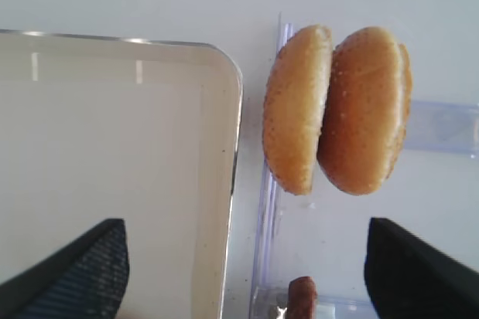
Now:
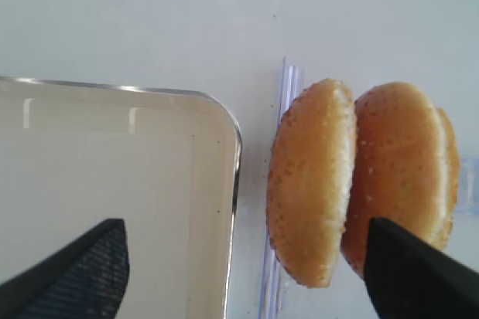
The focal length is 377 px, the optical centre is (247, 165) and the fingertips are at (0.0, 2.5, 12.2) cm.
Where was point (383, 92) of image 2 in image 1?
[358, 34]
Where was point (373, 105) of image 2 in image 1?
[349, 44]
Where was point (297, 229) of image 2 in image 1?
[284, 136]
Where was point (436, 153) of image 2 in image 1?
[394, 75]
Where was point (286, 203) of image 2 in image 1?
[276, 117]
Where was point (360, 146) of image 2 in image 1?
[338, 76]
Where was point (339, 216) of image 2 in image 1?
[316, 122]
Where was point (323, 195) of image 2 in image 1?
[304, 105]
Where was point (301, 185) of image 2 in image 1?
[288, 100]
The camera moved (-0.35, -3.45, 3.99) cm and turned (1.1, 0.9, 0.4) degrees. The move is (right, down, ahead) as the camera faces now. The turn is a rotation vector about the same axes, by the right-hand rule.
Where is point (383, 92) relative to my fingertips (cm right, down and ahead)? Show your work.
In image 1: (358, 34)
Lens distortion: small
With the camera's turn undone = (358, 34) rotated by (-1.1, -0.9, -0.4) degrees = (350, 42)
Parallax in y = 42 - 92 = -50 px
Pixels from centre = 42 - 165 = -123 px
Depth = (focal length * move down - pixels from centre * move ahead) / parallax = (377 * (-3.45) - (-123) * 3.99) / (-50) = (-1300.65 - (-490.77)) / (-50) = -809.88 / (-50) = 16.2 cm
Right of the camera = (x - centre x) * depth / focal length = (383 - 247) * 16.2 / 377 = 5.8 cm
Down from the camera = (y - centre y) * depth / focal length = (92 - 165) * 16.2 / 377 = -3.1 cm
From the fingertips = (right, down, depth) - fingertips = (5.8, -3.1, 16.2) - (0.0, 2.5, 12.2) = (5.8, -5.6, 4.0) cm
Between the fingers? no
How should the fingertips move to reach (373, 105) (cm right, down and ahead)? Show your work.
In image 1: (349, 44)
Lens distortion: small
With the camera's turn undone = (349, 44) rotated by (-1.1, -0.9, -0.4) degrees = (341, 52)
Parallax in y = 52 - 105 = -53 px
Pixels from centre = 52 - 165 = -113 px
Depth = (focal length * move down - pixels from centre * move ahead) / parallax = (377 * (-3.45) - (-113) * 3.99) / (-53) = (-1300.65 - (-450.87)) / (-53) = -849.78 / (-53) = 16.0 cm
Right of the camera = (x - centre x) * depth / focal length = (373 - 247) * 16.0 / 377 = 5.3 cm
Down from the camera = (y - centre y) * depth / focal length = (105 - 165) * 16.0 / 377 = -2.5 cm
From the fingertips = (right, down, depth) - fingertips = (5.3, -2.5, 16.0) - (0.0, 2.5, 12.2) = (5.3, -5.0, 3.8) cm
Between the fingers? no
